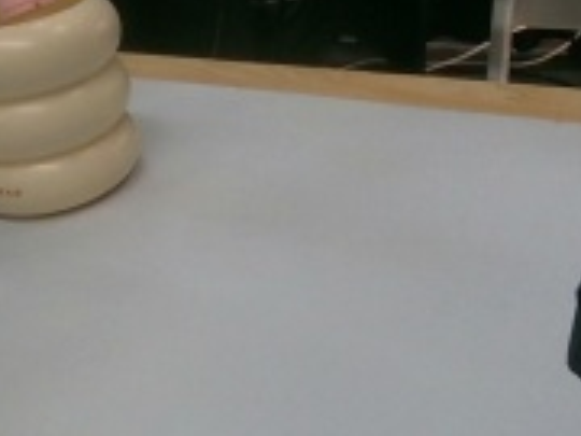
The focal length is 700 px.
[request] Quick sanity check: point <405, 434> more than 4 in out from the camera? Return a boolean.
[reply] True
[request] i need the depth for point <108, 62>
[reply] 13.6 in
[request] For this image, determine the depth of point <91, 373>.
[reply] 10.1 in
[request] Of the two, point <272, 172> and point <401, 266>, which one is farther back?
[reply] Point <272, 172>
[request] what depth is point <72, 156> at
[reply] 13.3 in
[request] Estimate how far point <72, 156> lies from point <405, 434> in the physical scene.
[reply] 8.1 in
